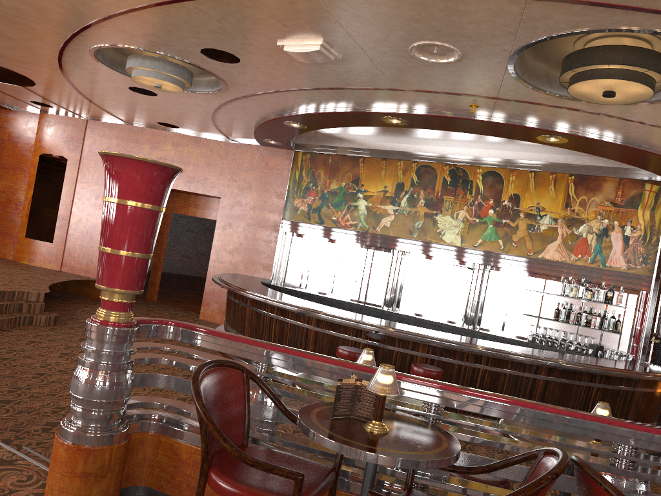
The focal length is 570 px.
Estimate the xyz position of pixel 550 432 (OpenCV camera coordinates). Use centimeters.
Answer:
(127, 102, 332)

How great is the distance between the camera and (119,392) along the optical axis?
2.62 m

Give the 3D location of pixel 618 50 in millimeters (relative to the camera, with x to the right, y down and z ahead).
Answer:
(2150, -1530, 4270)

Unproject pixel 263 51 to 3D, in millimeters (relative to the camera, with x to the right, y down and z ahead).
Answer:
(-670, -2031, 5685)

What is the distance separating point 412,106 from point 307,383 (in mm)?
4757

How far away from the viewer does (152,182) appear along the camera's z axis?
2583 mm

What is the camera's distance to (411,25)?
4.45 meters

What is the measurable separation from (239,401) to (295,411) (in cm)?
32

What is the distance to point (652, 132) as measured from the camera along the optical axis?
6.03 metres

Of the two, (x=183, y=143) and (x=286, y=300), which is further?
(x=183, y=143)

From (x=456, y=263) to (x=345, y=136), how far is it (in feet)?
9.62

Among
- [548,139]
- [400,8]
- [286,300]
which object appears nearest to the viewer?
[400,8]

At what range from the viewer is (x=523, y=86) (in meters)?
5.36

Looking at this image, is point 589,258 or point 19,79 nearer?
point 589,258

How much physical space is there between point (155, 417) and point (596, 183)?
24.5 ft

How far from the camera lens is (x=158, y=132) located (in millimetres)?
11424

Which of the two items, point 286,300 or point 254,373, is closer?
point 254,373

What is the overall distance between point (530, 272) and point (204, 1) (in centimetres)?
633

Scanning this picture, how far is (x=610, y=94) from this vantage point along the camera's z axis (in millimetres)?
4597

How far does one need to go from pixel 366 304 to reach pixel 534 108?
490 cm

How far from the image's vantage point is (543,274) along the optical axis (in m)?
8.74

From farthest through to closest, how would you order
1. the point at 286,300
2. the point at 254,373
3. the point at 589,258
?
1. the point at 589,258
2. the point at 286,300
3. the point at 254,373

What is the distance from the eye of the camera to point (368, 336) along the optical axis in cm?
671
